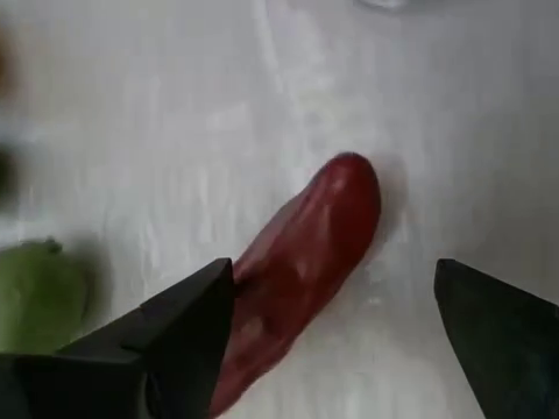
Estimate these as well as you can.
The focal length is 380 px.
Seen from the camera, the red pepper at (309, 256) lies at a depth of 10.9 cm.
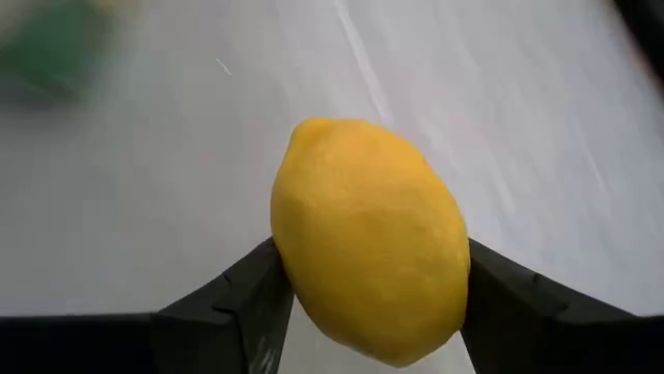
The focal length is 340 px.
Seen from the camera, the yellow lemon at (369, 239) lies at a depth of 7.7 cm.
